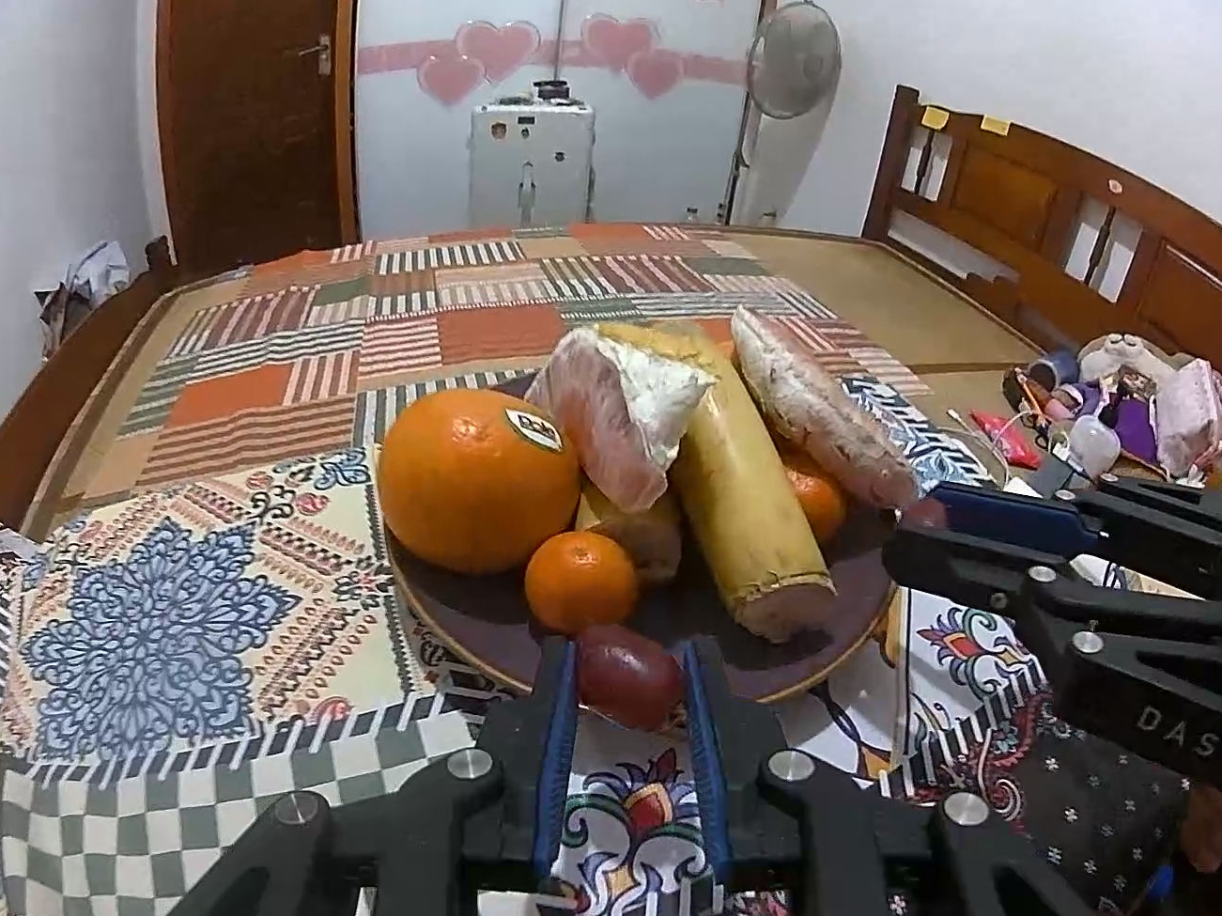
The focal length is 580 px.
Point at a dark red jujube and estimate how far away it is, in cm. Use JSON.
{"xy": [627, 683], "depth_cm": 11.2}
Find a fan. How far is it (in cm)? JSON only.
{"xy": [788, 62], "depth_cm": 129.5}
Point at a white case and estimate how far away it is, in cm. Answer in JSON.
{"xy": [531, 156], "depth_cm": 142.6}
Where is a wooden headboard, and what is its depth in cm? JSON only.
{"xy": [1055, 204], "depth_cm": 93.1}
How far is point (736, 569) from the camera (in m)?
0.161
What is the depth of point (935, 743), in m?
0.165
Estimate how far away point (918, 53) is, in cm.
112.1
